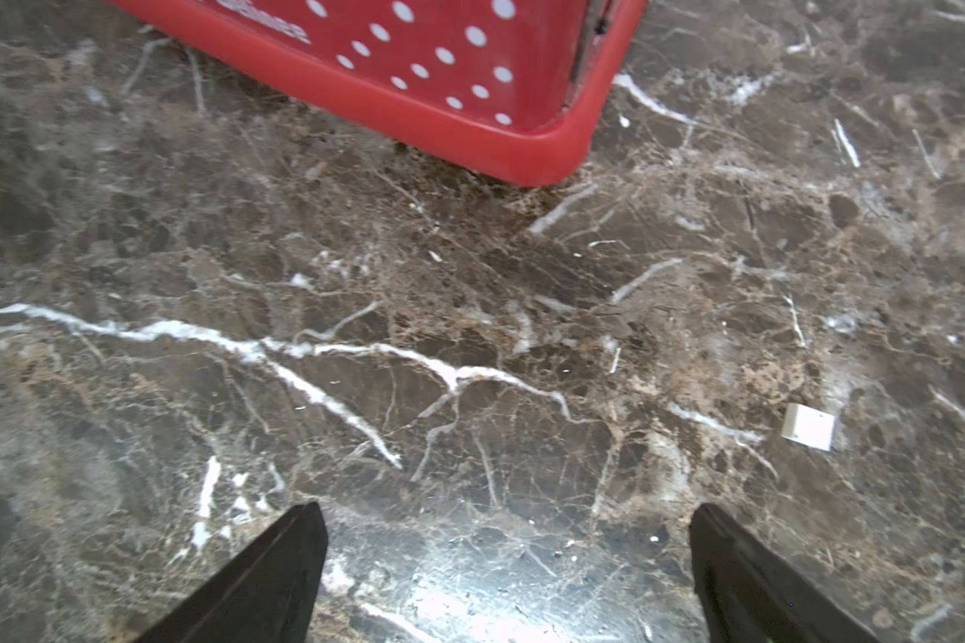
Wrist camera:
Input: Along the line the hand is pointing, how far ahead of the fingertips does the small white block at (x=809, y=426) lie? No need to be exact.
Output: 3in.
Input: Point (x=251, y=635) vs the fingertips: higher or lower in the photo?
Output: Lower.
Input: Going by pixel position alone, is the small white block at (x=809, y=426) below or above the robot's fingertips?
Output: Above.
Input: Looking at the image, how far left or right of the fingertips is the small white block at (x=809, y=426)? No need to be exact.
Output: 6in to the right.
